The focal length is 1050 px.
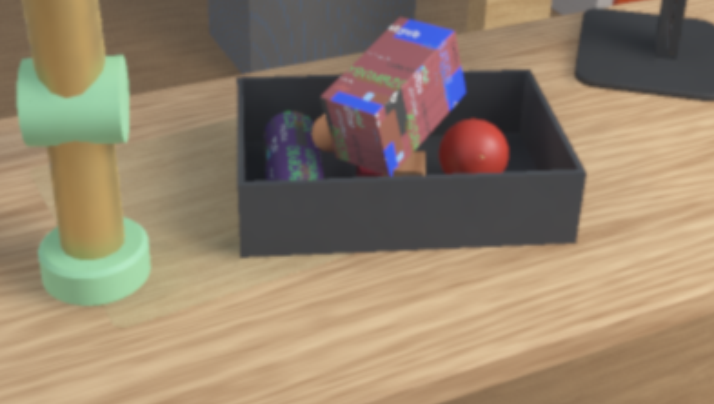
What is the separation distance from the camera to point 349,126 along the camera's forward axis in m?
0.921

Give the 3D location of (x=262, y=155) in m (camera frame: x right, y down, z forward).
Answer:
(-0.095, -0.047, 1.062)

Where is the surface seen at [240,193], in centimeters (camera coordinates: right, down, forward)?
(-9.8, -0.7, 88.8)

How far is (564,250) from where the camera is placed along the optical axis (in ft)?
3.103

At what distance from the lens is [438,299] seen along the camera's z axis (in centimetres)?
88.5

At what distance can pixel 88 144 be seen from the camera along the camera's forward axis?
31.59 inches

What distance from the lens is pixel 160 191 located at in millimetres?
1009

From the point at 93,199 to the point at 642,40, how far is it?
752mm

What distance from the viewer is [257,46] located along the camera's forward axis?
8.241ft

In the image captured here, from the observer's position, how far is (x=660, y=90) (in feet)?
3.897

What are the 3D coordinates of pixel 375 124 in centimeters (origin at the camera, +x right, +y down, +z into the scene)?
(1.6, -6.6, 89.5)

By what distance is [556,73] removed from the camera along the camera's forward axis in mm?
1236

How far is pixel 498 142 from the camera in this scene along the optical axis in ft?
3.174
